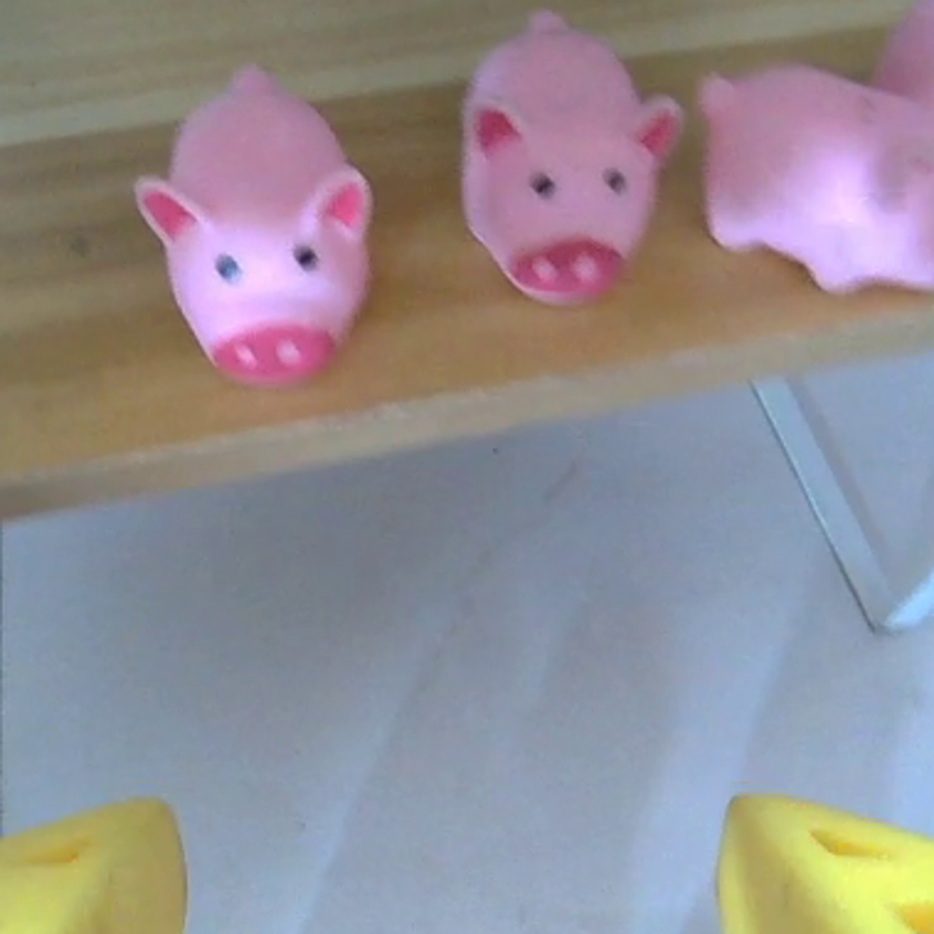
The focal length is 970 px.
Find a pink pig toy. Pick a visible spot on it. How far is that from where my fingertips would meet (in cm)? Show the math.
Where the fingertips would meet: pixel (451, 847), depth ~ 9.4 cm
Pink pig toy: pixel (262, 210), depth ~ 13.8 cm
Forward = object depth - fingertip depth = 13.8 - 9.4 = 4.4 cm
Right of the fingertips ~ -2.6 cm
Down from the fingertips ~ -7.4 cm
Distance = sqrt(forward**2 + right**2 + down**2) = sqrt(4.4**2 + (-2.6)**2 + (-7.4)**2) = 9.0 cm
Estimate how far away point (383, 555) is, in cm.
31.9
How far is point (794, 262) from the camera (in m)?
0.166
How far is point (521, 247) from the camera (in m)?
0.153
